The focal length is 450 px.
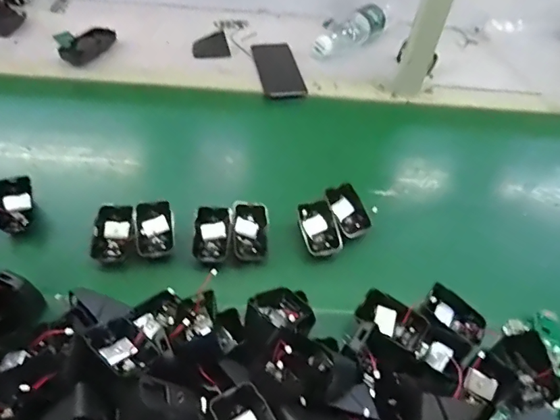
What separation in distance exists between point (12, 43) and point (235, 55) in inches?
16.22

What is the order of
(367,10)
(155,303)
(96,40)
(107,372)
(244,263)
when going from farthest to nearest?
(367,10), (96,40), (244,263), (155,303), (107,372)

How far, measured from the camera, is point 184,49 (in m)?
0.884

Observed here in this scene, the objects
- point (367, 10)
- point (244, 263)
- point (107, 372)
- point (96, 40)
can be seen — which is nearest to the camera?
point (107, 372)

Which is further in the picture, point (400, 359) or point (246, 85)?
point (246, 85)

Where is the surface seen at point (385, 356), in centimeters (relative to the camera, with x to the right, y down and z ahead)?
(9.8, 13.6, 42.6)

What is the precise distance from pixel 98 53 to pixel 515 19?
0.850m

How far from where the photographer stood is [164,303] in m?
0.480

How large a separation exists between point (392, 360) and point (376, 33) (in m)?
0.667

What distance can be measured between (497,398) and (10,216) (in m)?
0.578

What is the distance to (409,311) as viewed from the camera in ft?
1.540

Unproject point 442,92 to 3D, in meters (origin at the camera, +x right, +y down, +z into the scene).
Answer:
(0.286, -0.207, 0.813)

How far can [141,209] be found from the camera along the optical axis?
21.31 inches

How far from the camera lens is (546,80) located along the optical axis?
87.0 centimetres

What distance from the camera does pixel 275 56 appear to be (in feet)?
2.778

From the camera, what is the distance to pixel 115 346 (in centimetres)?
41.4

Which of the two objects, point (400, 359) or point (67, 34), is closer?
point (400, 359)

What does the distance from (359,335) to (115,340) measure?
0.226 meters

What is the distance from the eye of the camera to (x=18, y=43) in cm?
82.7

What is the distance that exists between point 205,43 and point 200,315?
568 mm

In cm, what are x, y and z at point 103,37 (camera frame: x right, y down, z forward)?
(-32.2, -31.5, 81.7)

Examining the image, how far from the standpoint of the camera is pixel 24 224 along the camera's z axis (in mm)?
555

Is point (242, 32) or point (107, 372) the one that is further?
point (242, 32)
